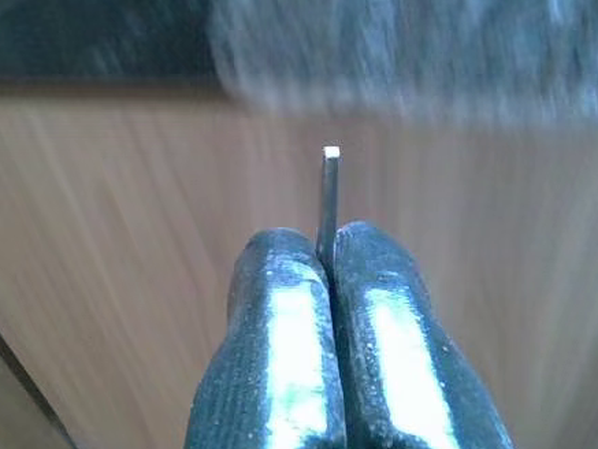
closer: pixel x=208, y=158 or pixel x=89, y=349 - Pixel x=208, y=158
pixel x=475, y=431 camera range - 2.2 inches
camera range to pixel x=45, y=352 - 21.3 inches
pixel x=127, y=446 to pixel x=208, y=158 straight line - 19.3 inches
